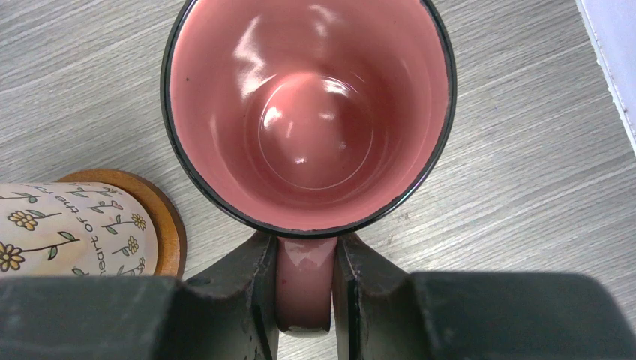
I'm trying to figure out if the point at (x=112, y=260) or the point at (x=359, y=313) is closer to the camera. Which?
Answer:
the point at (x=359, y=313)
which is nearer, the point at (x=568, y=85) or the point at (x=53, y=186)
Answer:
the point at (x=53, y=186)
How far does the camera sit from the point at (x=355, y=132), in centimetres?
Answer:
14.4 centimeters
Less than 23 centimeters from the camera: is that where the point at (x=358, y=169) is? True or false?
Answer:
true
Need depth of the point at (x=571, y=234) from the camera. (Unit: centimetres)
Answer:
22.1 centimeters
